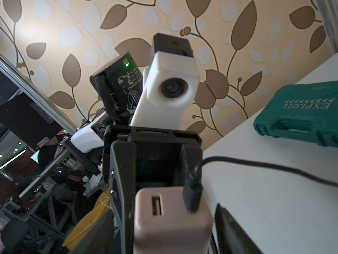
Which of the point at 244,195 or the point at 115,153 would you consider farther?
the point at 244,195

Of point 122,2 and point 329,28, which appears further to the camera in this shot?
point 329,28

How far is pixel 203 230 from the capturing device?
88 millimetres

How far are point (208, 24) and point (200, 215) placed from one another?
0.665 meters

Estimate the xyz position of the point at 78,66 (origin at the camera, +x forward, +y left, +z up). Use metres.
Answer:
(0.621, 0.357, 0.221)

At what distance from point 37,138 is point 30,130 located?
42 mm

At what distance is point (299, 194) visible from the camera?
0.372 m

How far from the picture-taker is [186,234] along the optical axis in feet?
0.286

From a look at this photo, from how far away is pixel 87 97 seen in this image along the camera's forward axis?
0.668 meters

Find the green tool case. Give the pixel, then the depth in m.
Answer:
(327,120), 0.399 m

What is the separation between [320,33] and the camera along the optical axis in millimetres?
648

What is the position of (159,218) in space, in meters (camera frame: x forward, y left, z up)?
(0.088, 0.005, -0.046)

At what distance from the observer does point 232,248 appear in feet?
0.233

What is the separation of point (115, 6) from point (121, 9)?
2.1 centimetres

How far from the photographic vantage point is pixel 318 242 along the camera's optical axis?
302 millimetres

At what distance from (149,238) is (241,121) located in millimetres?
771

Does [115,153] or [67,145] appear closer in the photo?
[115,153]

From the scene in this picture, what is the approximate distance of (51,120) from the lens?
2.633 feet
